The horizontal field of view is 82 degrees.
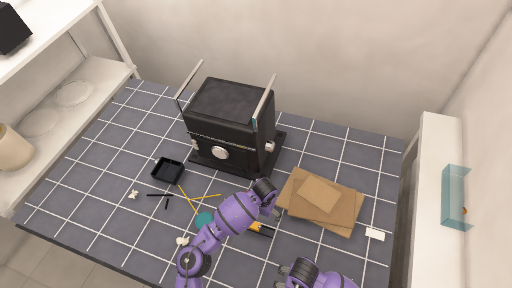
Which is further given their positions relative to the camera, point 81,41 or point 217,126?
point 81,41

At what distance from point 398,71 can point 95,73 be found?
6.615 ft

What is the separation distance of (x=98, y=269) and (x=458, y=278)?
2.094 m

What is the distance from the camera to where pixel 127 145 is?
171.2 cm

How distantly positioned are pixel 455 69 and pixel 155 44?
204.7cm

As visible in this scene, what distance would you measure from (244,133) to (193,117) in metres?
0.248

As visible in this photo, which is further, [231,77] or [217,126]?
[231,77]

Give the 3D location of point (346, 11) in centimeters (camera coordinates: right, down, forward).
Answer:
(48.4, -70.8, 156.2)

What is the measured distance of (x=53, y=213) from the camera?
1490mm

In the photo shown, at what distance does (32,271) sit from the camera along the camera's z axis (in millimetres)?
2042

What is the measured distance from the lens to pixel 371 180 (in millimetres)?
1465

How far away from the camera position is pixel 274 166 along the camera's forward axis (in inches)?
61.19

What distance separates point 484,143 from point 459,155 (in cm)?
19.0

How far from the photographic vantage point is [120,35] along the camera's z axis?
237.1 cm

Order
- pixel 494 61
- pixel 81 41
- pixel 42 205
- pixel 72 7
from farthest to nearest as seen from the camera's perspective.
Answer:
pixel 81 41, pixel 72 7, pixel 42 205, pixel 494 61

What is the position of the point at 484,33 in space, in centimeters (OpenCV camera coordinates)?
(110.0, -53.2, 140.8)

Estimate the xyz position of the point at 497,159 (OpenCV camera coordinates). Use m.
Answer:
(0.892, 0.057, 1.079)

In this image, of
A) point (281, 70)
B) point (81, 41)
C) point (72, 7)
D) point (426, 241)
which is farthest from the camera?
point (81, 41)

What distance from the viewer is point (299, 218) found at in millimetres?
1379

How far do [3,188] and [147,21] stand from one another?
139.0cm

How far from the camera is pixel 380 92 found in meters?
1.898

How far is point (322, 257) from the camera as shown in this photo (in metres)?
1.270

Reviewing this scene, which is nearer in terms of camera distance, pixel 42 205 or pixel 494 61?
pixel 494 61
